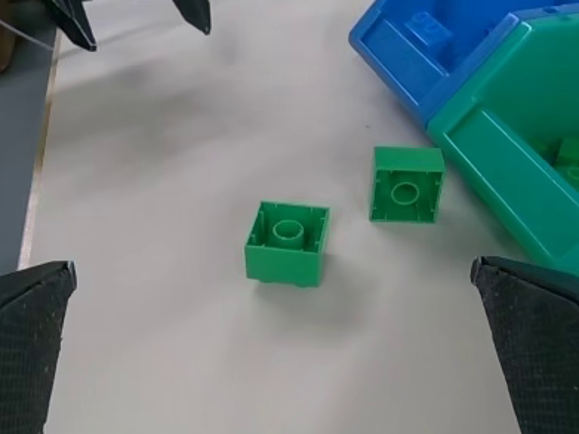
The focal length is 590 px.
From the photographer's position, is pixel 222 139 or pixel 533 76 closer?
pixel 533 76

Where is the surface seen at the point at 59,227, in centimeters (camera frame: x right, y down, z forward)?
(-12.1, 0.5, 30.1)

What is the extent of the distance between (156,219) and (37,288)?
8.86 inches

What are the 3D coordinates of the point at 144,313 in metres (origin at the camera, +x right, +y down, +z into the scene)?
(-0.065, 0.043, 0.256)

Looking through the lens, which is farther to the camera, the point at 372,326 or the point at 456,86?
the point at 456,86

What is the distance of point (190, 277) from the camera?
0.27m

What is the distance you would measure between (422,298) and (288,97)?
196 millimetres

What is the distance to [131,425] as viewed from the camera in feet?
0.70

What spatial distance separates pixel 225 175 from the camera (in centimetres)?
33.5

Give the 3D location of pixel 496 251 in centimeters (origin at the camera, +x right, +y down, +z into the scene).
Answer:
(9.6, 1.6, 28.0)

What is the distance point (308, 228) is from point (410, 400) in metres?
0.09

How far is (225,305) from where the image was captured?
25.9cm

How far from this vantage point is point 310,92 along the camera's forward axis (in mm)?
408

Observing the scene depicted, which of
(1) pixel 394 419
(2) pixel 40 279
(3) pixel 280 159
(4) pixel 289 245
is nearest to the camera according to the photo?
(2) pixel 40 279

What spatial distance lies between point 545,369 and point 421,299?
0.18 meters

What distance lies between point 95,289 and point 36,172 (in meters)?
0.11

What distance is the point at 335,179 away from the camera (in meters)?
0.33

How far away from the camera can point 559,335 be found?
8.0 centimetres

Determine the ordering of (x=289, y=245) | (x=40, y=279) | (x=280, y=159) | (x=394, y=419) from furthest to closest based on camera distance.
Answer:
(x=280, y=159) > (x=289, y=245) > (x=394, y=419) > (x=40, y=279)

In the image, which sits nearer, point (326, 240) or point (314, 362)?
point (314, 362)

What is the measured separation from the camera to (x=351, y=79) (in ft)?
1.38

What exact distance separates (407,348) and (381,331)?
0.044ft

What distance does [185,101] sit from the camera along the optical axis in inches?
15.82
